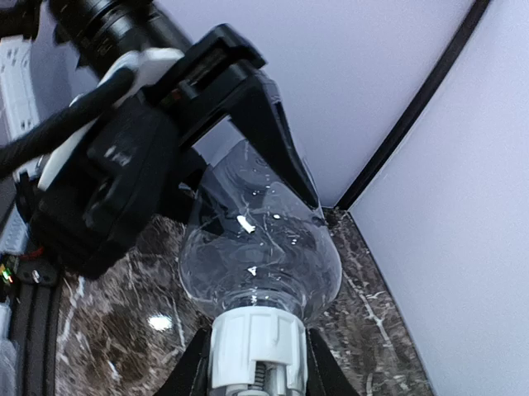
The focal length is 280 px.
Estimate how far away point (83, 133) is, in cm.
8.9
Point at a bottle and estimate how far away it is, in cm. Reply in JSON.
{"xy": [259, 270], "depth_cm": 10.0}
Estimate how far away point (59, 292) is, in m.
0.34
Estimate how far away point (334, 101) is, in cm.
59.9
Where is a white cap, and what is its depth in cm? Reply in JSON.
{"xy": [258, 356], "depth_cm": 7.2}
